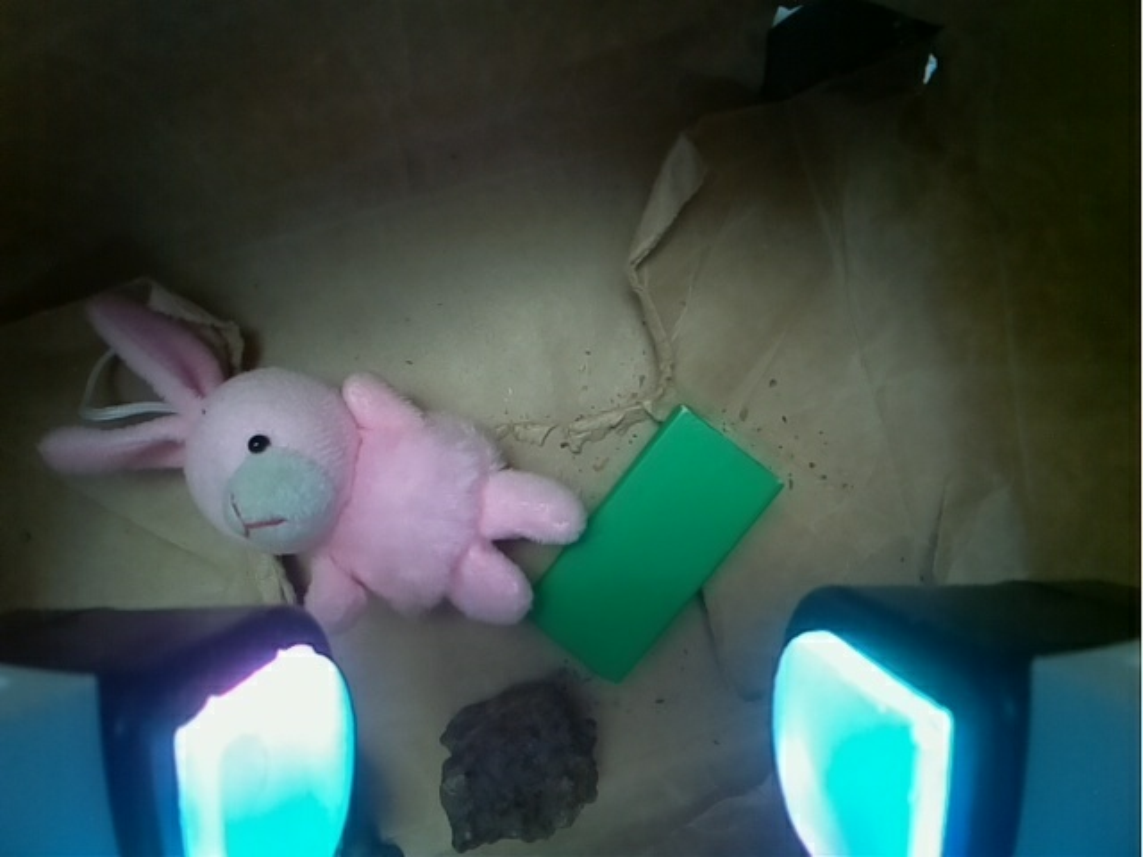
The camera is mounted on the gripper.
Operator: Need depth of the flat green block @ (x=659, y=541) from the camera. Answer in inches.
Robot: Approx. 5.2 in.
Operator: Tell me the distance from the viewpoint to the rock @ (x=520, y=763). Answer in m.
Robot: Approx. 0.130 m.
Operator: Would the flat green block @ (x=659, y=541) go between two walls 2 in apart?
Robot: Yes.
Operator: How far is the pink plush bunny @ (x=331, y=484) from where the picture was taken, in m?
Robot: Approx. 0.111 m.
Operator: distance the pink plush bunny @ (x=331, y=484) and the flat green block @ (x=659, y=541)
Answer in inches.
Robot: Approx. 2.8 in.
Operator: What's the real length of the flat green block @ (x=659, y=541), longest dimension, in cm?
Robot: Approx. 6.1 cm.
